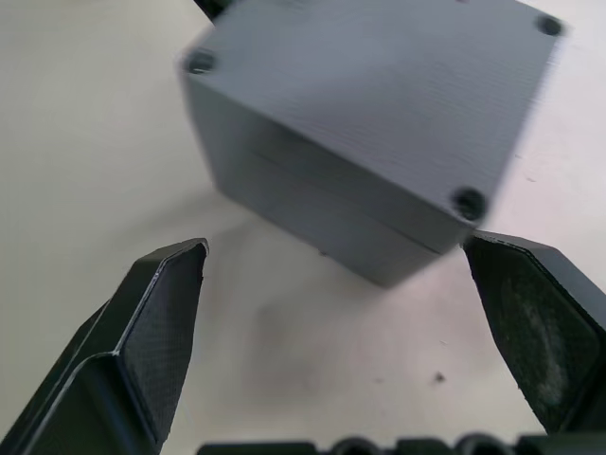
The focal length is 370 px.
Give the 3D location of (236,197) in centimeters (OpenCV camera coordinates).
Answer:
(-2.2, -0.9, 12.4)

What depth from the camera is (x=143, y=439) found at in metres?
0.064

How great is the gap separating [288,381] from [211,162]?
67 mm

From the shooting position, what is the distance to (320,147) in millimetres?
77

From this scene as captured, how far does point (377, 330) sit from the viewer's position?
114 millimetres

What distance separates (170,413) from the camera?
74mm

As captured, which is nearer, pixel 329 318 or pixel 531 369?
pixel 531 369

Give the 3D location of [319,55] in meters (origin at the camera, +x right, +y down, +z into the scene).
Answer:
(0.004, -0.039, 0.085)

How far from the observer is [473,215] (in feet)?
0.231

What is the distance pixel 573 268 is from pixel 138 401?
0.083 m

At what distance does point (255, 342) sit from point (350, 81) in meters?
0.075

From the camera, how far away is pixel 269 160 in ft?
0.306

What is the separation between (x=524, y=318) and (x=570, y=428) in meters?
0.020

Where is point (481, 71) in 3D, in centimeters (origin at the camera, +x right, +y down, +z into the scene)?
(4.3, -3.6, 8.7)

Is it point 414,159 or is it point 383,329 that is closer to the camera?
point 414,159

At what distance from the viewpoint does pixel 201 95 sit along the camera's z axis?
0.279 ft

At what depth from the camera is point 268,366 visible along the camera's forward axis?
0.105 meters

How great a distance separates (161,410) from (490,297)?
0.077 metres

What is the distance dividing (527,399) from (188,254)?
0.079 meters

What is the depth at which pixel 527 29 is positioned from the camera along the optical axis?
0.308ft

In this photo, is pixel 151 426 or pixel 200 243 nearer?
pixel 151 426
